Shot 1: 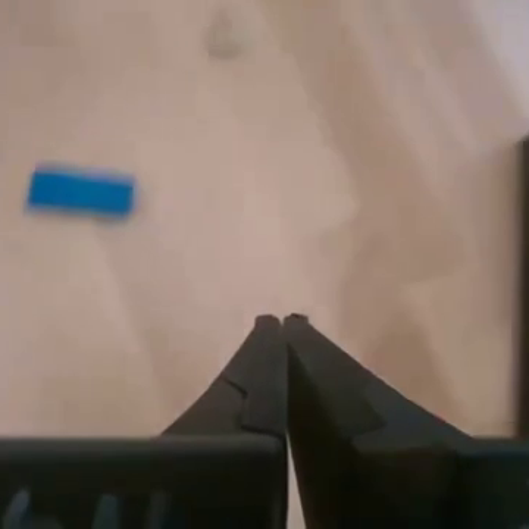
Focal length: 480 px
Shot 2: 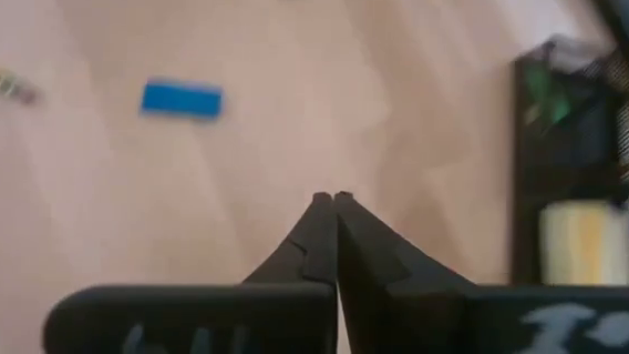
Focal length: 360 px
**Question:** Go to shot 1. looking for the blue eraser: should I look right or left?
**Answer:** Left.

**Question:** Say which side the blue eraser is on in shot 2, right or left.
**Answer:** Left.

